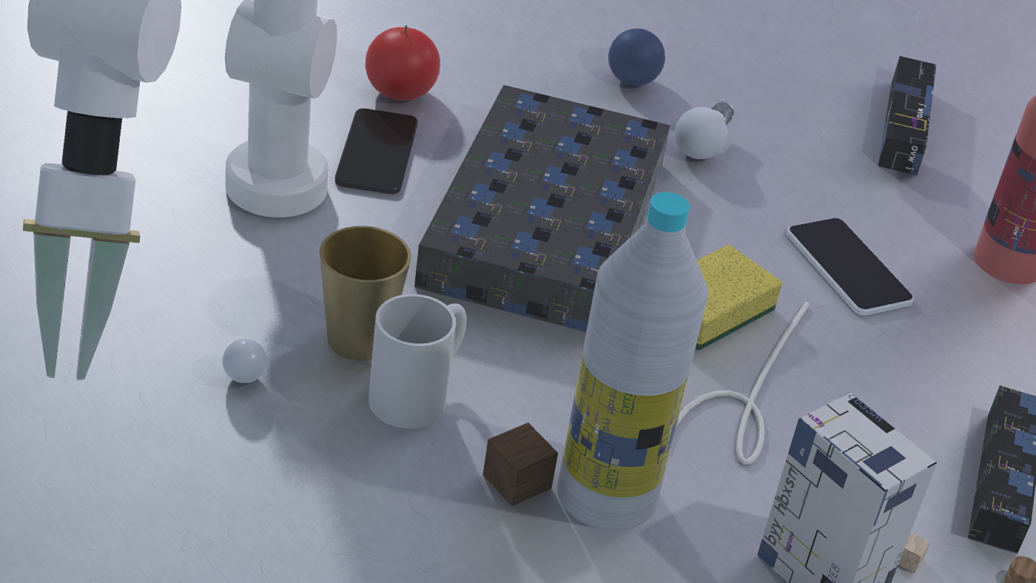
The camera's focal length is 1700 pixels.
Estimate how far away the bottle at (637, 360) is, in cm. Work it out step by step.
Real size ≈ 8.6 cm
Endpoints: (583, 347), (689, 373)
Apparent size = √((689 − 583)² + (373 − 347)²) = 109 px
Depth = focal length × real size ÷ apparent size = 1700 × 8.6 ÷ 109 = 134.1 cm
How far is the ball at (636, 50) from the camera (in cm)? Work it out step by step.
Real size ≈ 6.5 cm
Endpoints: (636, 28), (636, 85)
Apparent size = 85 − 28 = 57 px
Depth = focal length × real size ÷ apparent size = 1700 × 6.5 ÷ 57 = 193.9 cm
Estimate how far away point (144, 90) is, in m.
1.874
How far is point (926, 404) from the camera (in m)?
1.618
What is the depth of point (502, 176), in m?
1.734
